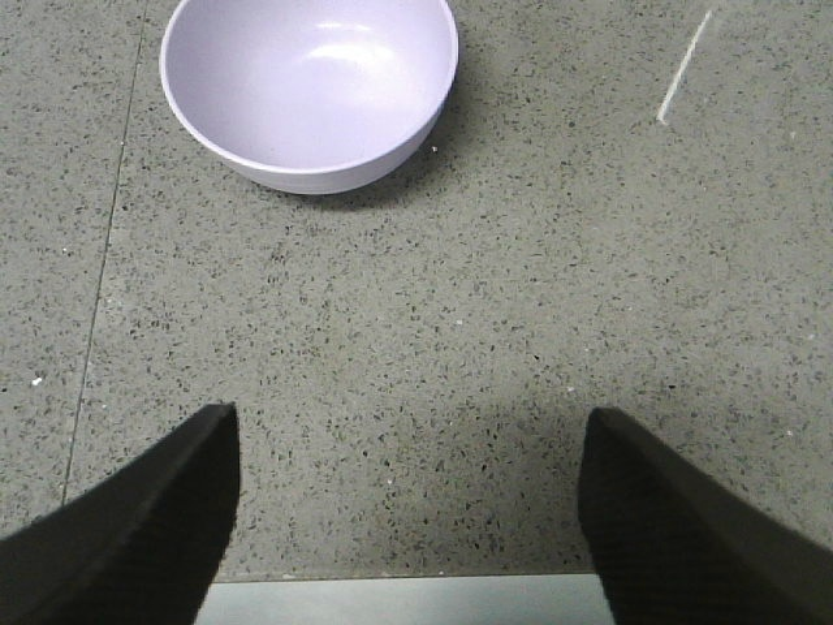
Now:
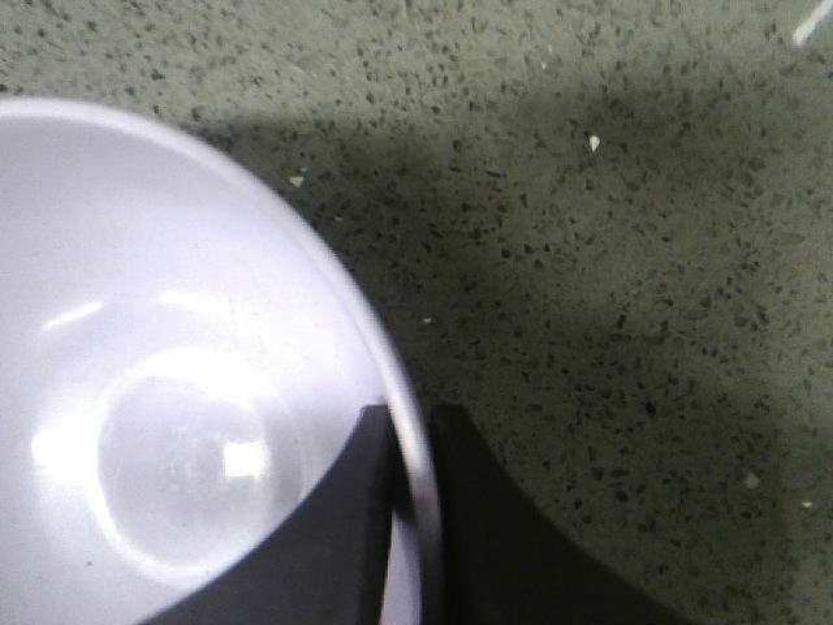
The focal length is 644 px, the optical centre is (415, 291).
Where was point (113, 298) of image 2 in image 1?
[305, 43]
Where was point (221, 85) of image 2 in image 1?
out of view
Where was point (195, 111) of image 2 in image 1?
out of view
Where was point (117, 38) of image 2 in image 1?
out of view
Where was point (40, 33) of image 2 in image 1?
out of view
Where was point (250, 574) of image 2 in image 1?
on the gripper
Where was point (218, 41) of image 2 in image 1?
out of view
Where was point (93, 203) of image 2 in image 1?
out of view
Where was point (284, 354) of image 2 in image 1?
[376, 61]
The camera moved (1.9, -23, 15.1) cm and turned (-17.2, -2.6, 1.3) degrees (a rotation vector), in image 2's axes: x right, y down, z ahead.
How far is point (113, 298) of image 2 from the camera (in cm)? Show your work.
In image 1: (305, 43)
Lens distortion: small
Corrected for the turn = (305, 43) rotated by (17.2, 2.6, -1.3) degrees = (308, -211)
Parallax in y = -211 − 298 = -509 px
Pixels from centre = -211 − 291 = -502 px
Depth = (focal length × move down − pixels from centre × move ahead) / parallax = (644 × (-23) − (-502) × 15.1) / (-509) = (-14812 − (-7580.2)) / (-509) = -7231.8 / (-509) = 14.2 cm
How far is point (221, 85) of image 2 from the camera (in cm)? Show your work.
In image 1: out of view, so can't triangulate
Depth by eye ≈ 16.2 cm
